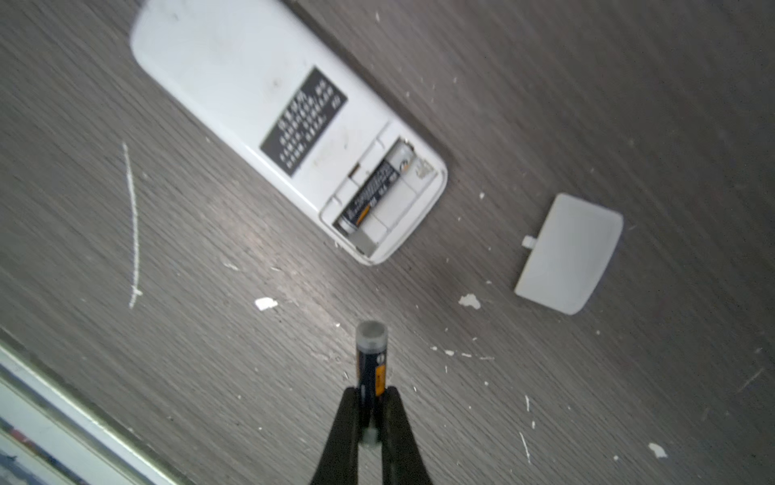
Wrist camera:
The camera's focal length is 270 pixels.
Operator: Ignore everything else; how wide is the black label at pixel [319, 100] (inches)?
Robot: 0.6 inches
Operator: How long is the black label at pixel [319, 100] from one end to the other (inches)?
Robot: 1.4 inches
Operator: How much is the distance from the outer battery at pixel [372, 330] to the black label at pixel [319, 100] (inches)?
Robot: 3.3 inches
